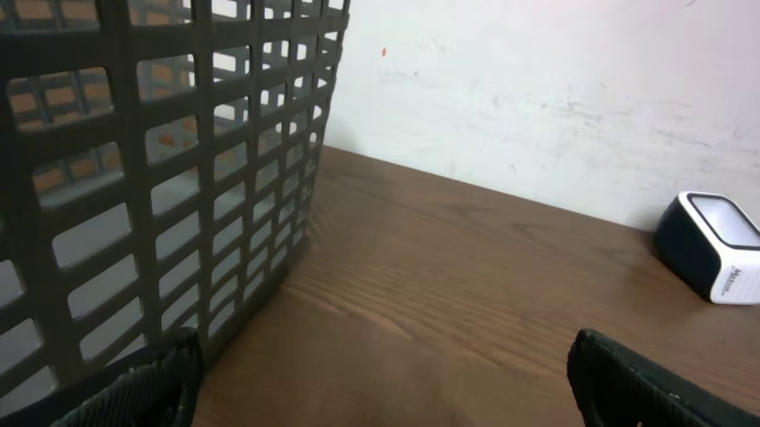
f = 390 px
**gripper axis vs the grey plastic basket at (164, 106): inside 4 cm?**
No

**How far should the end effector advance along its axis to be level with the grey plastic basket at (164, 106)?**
6.6 cm

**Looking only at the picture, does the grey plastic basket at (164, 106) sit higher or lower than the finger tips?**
Higher

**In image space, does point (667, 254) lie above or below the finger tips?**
Above

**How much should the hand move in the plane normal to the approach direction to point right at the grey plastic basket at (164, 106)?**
7.6 cm to the left, 4.7 cm up

